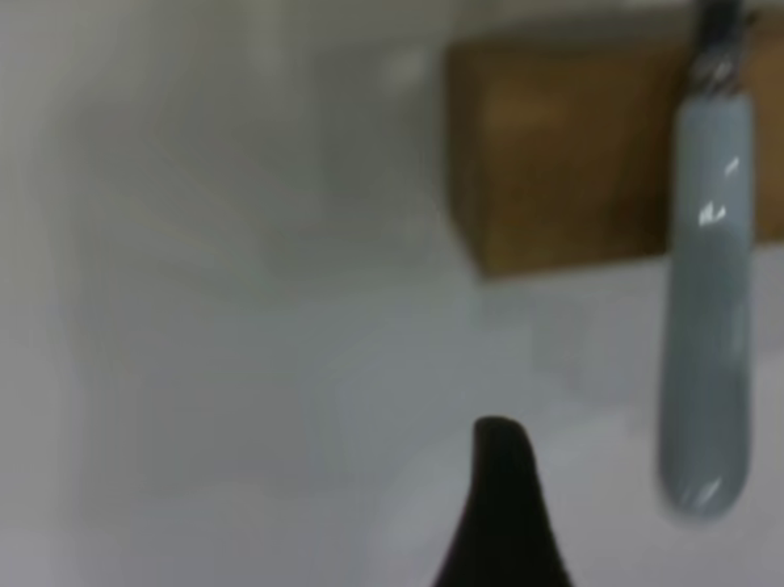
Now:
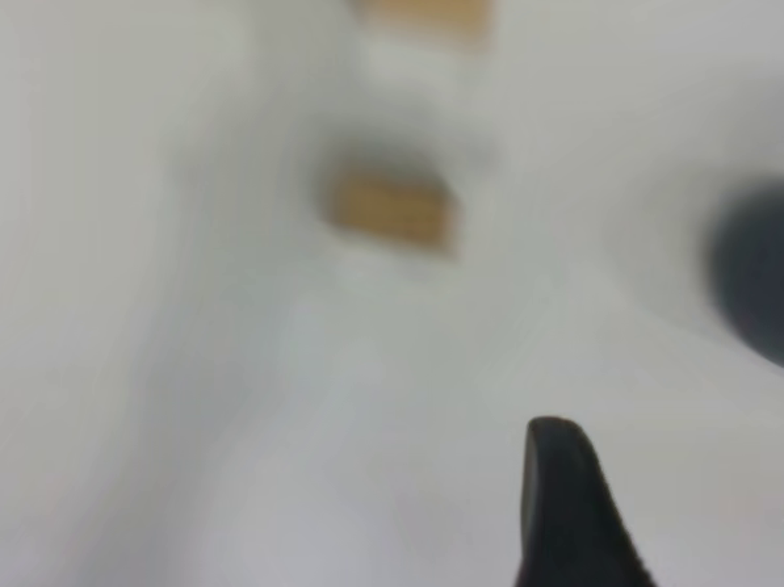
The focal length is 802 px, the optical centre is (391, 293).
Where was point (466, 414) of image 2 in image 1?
out of view
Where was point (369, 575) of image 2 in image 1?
out of view
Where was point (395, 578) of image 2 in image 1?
out of view
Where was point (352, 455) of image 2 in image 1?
out of view
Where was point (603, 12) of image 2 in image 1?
out of view
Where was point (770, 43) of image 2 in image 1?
out of view
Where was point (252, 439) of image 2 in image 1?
out of view
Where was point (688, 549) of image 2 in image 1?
out of view
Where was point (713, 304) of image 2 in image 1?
out of view
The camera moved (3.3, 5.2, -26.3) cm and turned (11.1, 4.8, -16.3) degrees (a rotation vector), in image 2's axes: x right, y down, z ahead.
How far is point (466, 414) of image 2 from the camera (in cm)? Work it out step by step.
Match in image 1: out of view, so can't triangulate
Depth ≈ 45.7 cm
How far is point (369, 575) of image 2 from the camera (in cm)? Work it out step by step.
Match in image 1: out of view, so can't triangulate
Depth ≈ 47.2 cm
